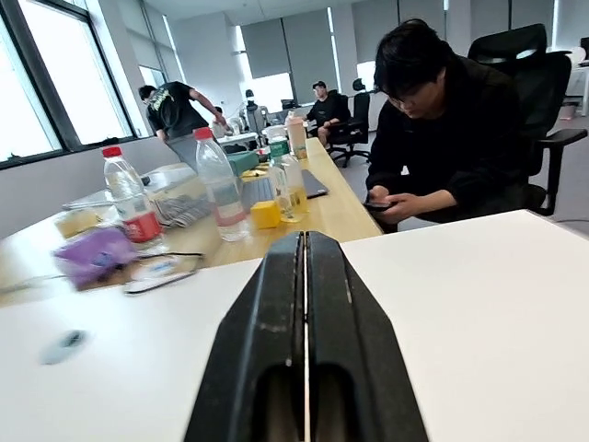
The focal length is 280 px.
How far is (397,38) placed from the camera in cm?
79.9

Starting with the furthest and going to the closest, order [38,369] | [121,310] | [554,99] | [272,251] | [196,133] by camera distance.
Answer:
1. [554,99]
2. [196,133]
3. [121,310]
4. [38,369]
5. [272,251]

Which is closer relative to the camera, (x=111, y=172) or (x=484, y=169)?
(x=111, y=172)

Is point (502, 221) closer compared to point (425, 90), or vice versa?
point (502, 221)

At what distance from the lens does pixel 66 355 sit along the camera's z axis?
32.7 cm

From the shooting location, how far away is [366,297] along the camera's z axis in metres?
0.065

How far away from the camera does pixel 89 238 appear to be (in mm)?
542

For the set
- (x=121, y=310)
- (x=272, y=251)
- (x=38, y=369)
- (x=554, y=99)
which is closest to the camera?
(x=272, y=251)

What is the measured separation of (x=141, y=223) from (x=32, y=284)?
26.4cm

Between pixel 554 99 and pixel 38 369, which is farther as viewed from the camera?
pixel 554 99

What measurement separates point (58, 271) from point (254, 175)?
29.08 inches

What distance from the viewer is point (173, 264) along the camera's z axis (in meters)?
0.517

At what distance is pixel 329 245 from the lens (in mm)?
82

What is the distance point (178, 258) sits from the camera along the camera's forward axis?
0.543 m

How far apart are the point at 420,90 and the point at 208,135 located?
0.644 m

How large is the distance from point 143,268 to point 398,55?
0.853m

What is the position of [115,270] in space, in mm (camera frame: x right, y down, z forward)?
(-366, 82, 550)

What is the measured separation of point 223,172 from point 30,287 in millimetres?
463

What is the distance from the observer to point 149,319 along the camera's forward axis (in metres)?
0.360

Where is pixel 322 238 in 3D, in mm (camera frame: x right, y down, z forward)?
(6, 3, 86)

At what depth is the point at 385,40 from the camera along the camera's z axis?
2.696ft

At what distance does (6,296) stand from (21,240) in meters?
0.509

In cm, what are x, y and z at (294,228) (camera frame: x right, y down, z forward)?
(-1.6, 0.1, 57.9)
